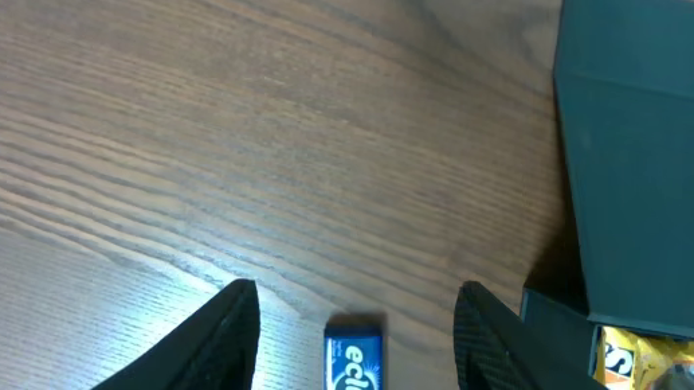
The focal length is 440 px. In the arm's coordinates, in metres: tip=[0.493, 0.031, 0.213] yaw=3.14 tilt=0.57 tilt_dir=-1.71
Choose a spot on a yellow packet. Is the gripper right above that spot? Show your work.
Yellow packet: at (643, 363)
Spot straight below the gripper: (324, 226)
Offset right in the image ≈ 0.193 m
Offset up in the image ≈ -0.078 m
Image right, in the arm's axes = (cos(yaw), sin(yaw)) = (cos(3.14), sin(3.14)) = (-1.000, 0.002)
Image up, in the arm's axes = (-sin(yaw), cos(yaw)) = (-0.002, -1.000)
Move = offset right × image right + offset up × image up = 0.193 × (-1.000, 0.002) + (-0.078) × (-0.002, -1.000) = (-0.193, 0.078) m
New position = tip + move = (0.493, 0.031) + (-0.193, 0.078) = (0.300, 0.109) m
Length of the move = √((-0.193)² + 0.078²) = 0.208 m
Lined up (within 0.02 m)? 0.208 ≥ 0.02, so no
